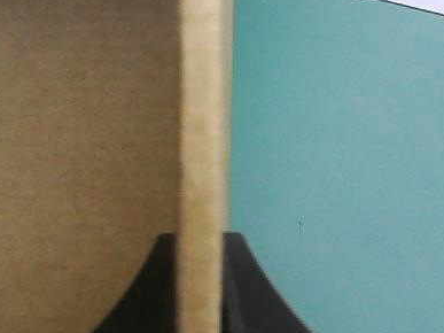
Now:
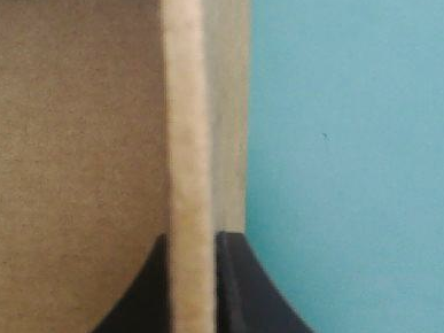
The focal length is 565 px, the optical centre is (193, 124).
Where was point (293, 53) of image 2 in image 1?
[271, 146]
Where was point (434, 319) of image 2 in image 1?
out of view
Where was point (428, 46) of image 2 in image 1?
[389, 156]
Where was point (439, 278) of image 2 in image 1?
out of view
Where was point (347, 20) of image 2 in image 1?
[321, 124]
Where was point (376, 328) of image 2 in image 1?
out of view
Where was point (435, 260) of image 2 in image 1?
out of view
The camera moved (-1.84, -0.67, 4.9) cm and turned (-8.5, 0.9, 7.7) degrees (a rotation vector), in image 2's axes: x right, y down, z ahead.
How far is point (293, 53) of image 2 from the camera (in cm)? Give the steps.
Same point in image 1: (271, 146)
Lens distortion: small
With the camera's turn undone = (271, 146) rotated by (8.5, -0.9, -7.7) degrees = (259, 52)
Disparity in x = 259 - 293 = -34 px
Pixels from centre = 259 - 193 = 66 px
Depth = (focal length × move right - pixels from centre × move ahead) / disparity = (565 × (-1.84) - 66 × 4.9) / (-34) = (-1039.6 - 323.4) / (-34) = -1363 / (-34) = 40.1 cm
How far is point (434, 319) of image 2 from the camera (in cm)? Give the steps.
Same point in image 1: out of view, so can't triangulate
Estimated depth ≈ 33.8 cm
